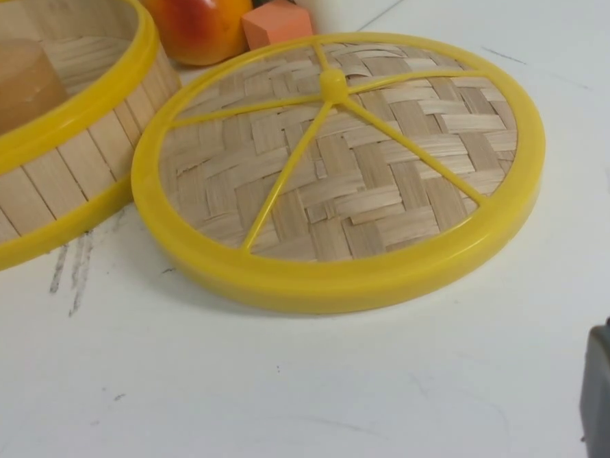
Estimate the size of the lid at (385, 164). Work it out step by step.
True size ≈ 20.9 cm
Opposite edges: (137, 206), (545, 138)
Apparent size = √((545 − 137)² + (206 − 138)²) = 414 px
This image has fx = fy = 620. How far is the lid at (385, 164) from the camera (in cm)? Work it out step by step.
Distance = focal length × true size / apparent size = 620 × 20.9 / 414 = 31.3 cm
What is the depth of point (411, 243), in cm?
27.3
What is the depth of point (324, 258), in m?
0.274
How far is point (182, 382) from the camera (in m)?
0.273
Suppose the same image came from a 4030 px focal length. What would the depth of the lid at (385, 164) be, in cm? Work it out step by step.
Distance = focal length × true size / apparent size = 4030 × 20.9 / 414 = 203.4 cm
